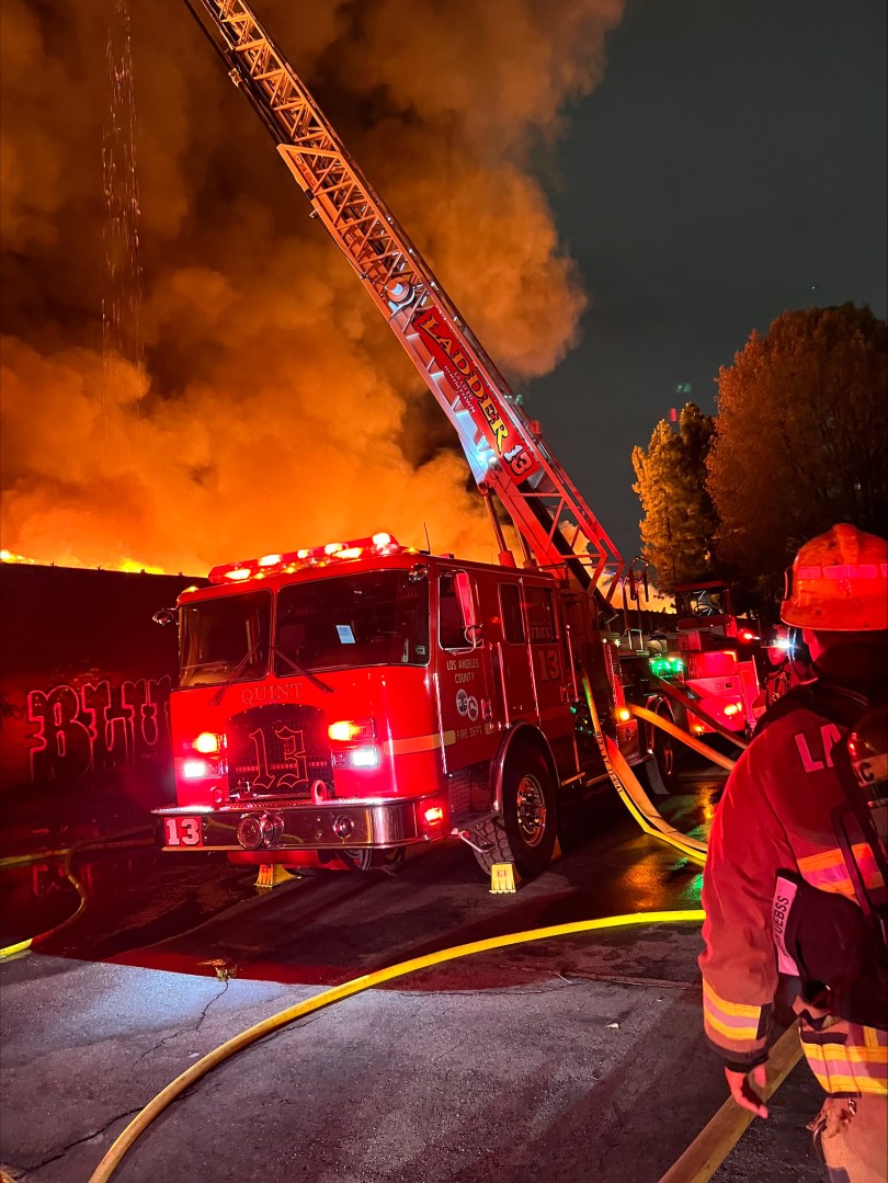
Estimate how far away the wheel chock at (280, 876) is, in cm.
703.9
